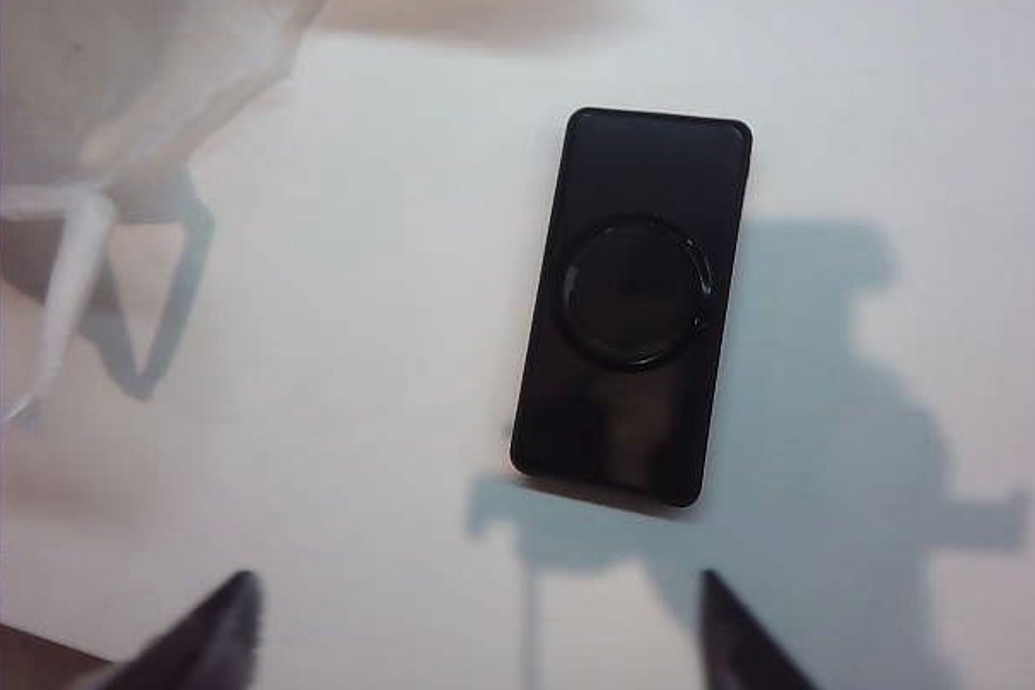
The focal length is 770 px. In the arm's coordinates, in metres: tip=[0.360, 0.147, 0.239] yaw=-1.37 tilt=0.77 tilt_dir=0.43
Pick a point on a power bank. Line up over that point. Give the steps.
Power bank: pixel (634, 306)
Where the gripper would land: (640, 485)
Gap right in the image ≈ -0.002 m
Gap up in the image ≈ 0.063 m
Image right, in the arm's axes = (cos(yaw), sin(yaw)) = (cos(-1.37), sin(-1.37)) = (0.199, -0.980)
Image up, in the arm's axes = (-sin(yaw), cos(yaw)) = (0.980, 0.199)
Move = gap right · image right + gap up · image up = -0.002 · (0.199, -0.980) + 0.063 · (0.980, 0.199) = (0.061, 0.014) m
Goal = tip + move = (0.360, 0.147) + (0.061, 0.014) = (0.421, 0.161) m
Distance to move = √(0.061² + 0.014²) = 0.063 m
Lined up to begin with (within 0.02 m)? 0.063 ≥ 0.02, so no
